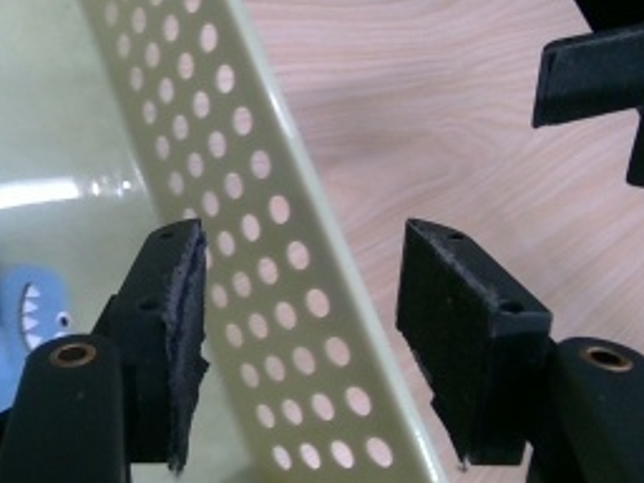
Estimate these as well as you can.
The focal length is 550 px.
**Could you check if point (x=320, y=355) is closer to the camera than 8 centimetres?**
Nope.

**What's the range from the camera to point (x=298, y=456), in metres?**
0.184 metres.

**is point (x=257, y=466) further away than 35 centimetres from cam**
Nope.

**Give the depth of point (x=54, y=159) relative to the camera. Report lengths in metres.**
0.193 metres.

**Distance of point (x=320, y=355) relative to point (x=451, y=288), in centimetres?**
8.7 centimetres.

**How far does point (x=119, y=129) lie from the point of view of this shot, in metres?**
0.214 metres.

